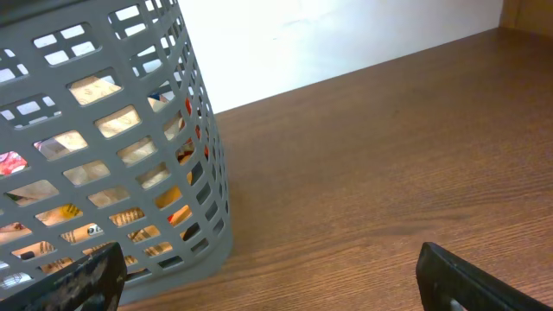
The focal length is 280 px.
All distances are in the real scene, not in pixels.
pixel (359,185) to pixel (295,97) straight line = 11.7 inches
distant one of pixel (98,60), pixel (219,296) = Pixel (219,296)
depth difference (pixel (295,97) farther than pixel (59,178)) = 15.9 inches
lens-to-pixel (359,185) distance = 13.2 inches
